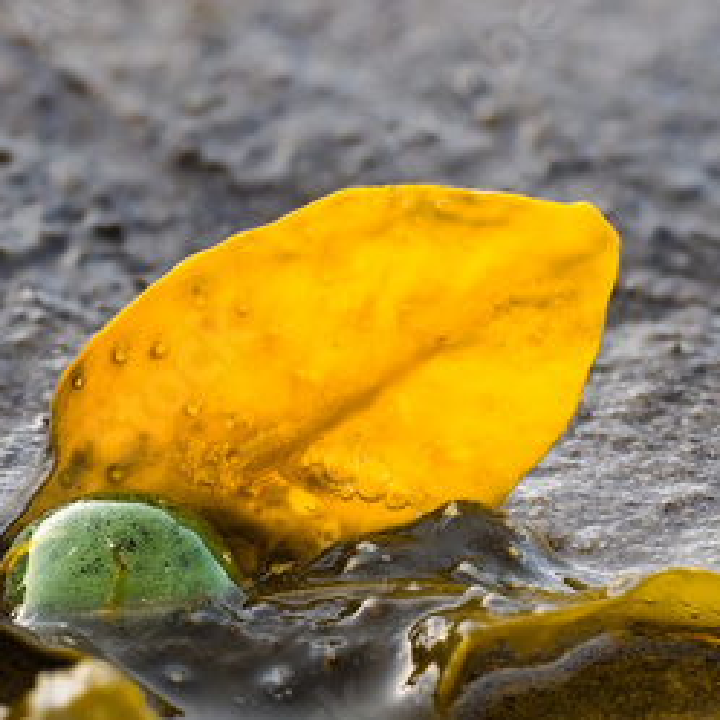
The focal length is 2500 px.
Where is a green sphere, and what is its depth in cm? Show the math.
Position in the image: (117, 562)
Edge pixels: (1, 568), (229, 556)
Apparent size = sqrt((229 - 1)**2 + (568 - 556)**2) = 228 px
Actual size ~ 1.5 cm
Depth = focal length * actual size / apparent size = 2500 * 1.5 / 228 = 16.4 cm
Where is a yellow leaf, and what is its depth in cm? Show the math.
Position in the image: (339, 365)
Edge pixels: (15, 527), (611, 279)
Apparent size = sqrt((611 - 15)**2 + (527 - 279)**2) = 646 px
Actual size ~ 4.3 cm
Depth = focal length * actual size / apparent size = 2500 * 4.3 / 646 = 16.6 cm
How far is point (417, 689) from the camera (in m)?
0.155
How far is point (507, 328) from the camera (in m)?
0.163
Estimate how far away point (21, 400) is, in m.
0.215
